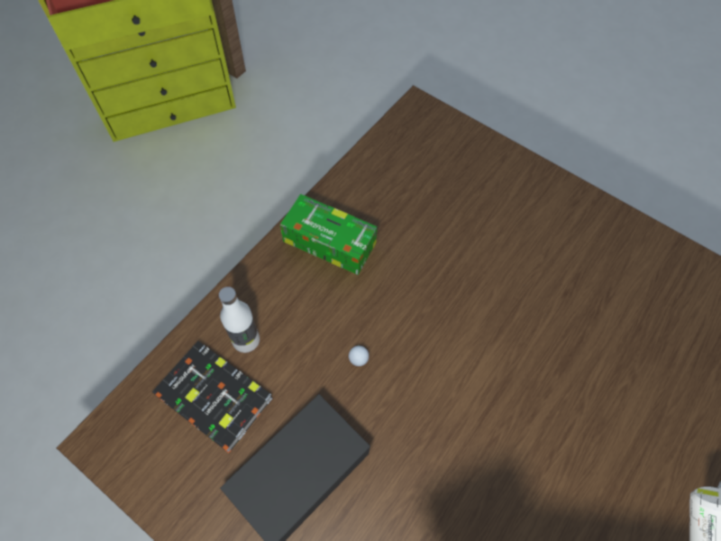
Q: How far away does the ball @ 359,355 sit from the point where this was shot? Tell me briefly.
A: In camera coordinates, the ball @ 359,355 has a depth of 1.23 metres.
Q: Quick check: how far is the book @ 213,396 from the box @ 329,233? Tell me briefly.
A: Taking depth into account, the book @ 213,396 and the box @ 329,233 are 0.43 metres apart.
Q: Say whether the bottle @ 238,321 is located less than 2 metres from the camera that shot this.
A: yes
